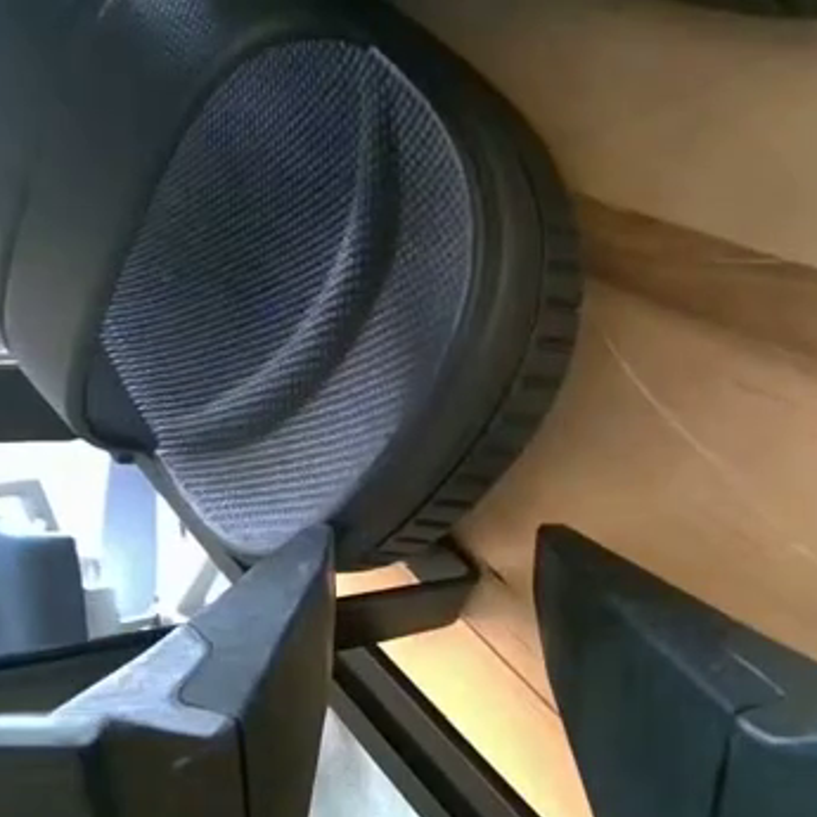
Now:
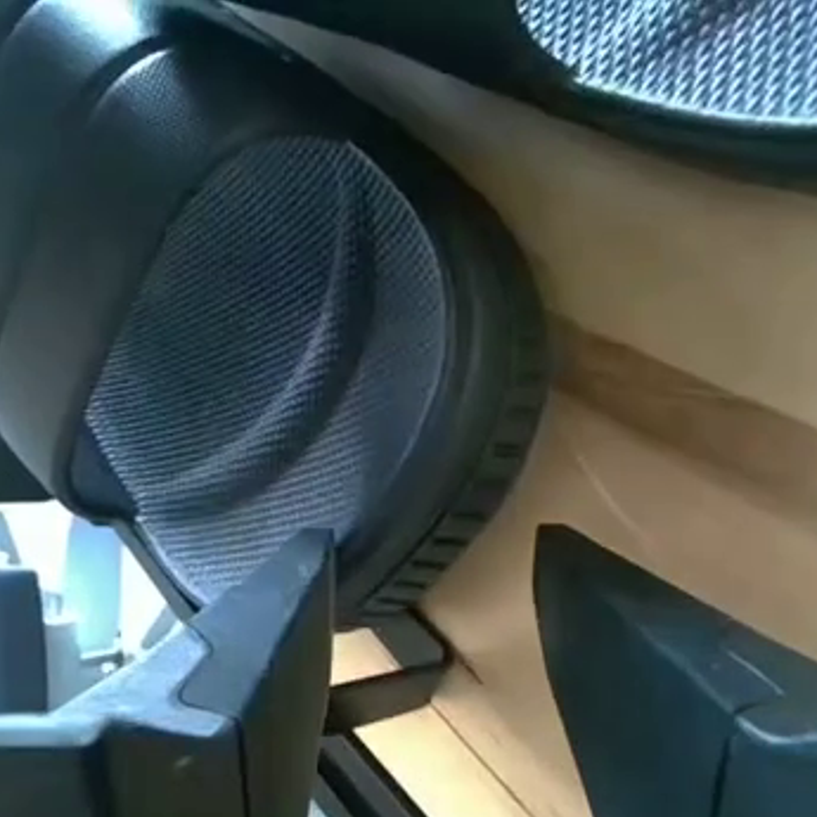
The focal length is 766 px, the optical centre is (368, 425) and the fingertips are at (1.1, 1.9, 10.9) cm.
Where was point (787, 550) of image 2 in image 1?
out of view
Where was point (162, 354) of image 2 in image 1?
[175, 278]
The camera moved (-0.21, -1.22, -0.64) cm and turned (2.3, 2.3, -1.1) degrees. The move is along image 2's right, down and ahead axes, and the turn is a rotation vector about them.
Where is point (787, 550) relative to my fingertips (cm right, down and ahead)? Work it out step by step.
Match in image 1: out of view, so can't triangulate
Estimated depth ≈ 10.2 cm
Right of the camera = (x − centre x) × depth ÷ focal length = (787 − 368) × 10.2 ÷ 766 = 5.6 cm
Down from the camera = (y − centre y) × depth ÷ focal length = (550 − 425) × 10.2 ÷ 766 = 1.7 cm
From the fingertips = (right, down, depth) − fingertips = (5.6, 1.7, 10.2) − (1.1, 1.9, 10.9) = (4.5, -0.2, -0.7) cm
Between the fingers? maybe
